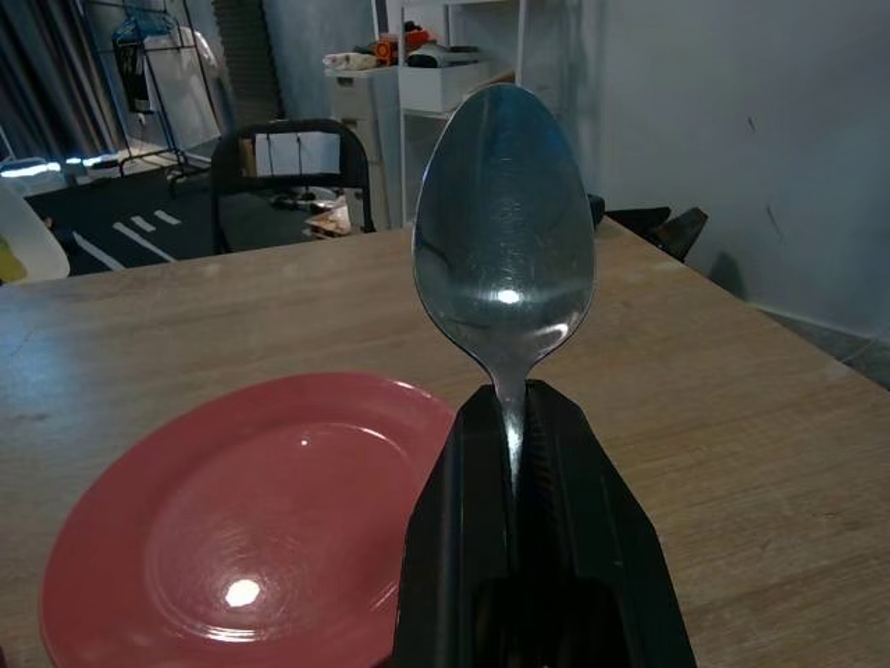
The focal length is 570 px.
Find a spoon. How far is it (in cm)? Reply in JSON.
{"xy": [502, 244], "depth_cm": 12.2}
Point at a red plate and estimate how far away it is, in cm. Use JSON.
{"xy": [251, 537], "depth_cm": 27.8}
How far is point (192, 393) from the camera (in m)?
0.40
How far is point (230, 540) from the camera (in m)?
0.28
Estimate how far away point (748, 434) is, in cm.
33.1
